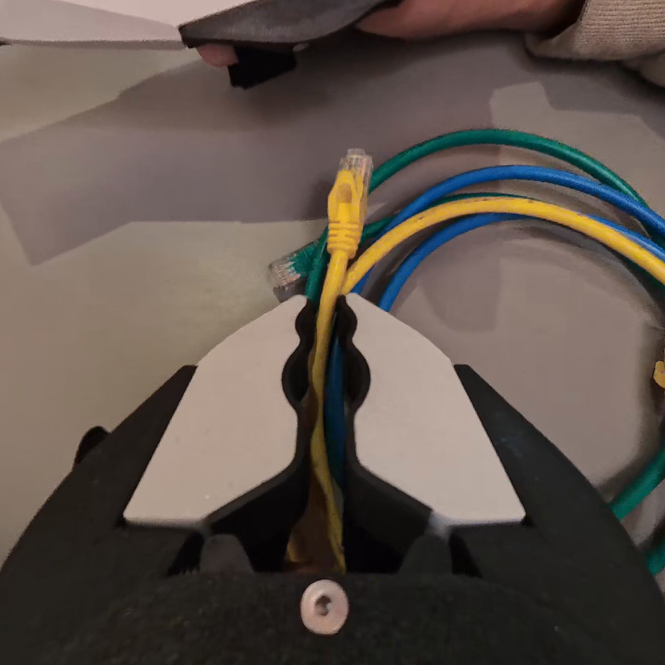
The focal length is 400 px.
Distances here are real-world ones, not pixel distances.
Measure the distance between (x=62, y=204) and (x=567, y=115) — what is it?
0.25 metres

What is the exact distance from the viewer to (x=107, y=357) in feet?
0.49

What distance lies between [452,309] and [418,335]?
73mm

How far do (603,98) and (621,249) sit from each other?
0.12 m

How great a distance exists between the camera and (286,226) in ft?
0.57

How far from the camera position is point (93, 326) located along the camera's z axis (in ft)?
0.50

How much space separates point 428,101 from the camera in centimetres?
20.4

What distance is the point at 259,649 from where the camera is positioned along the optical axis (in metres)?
0.05

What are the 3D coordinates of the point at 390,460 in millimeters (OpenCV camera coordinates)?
(11, 23, 72)

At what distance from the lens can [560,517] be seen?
0.207 ft

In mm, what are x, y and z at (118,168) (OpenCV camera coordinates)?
(-94, -72, 174)

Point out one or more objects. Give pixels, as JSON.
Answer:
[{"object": "yellow ethernet cord", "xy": [332, 297]}, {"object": "green cord", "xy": [499, 138]}, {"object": "blue cord", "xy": [576, 179]}]

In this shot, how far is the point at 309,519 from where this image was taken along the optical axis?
141 mm

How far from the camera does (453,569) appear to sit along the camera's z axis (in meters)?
0.06
